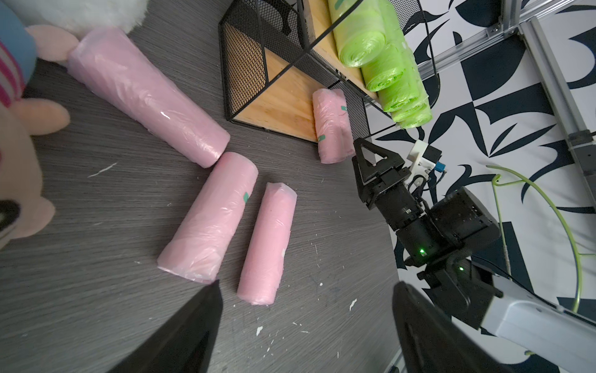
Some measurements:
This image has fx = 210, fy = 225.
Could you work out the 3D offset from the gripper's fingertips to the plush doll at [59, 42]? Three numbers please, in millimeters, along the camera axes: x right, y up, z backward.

(-183, 146, -60)

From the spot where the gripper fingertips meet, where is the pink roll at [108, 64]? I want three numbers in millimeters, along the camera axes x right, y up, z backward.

(-162, 140, -77)

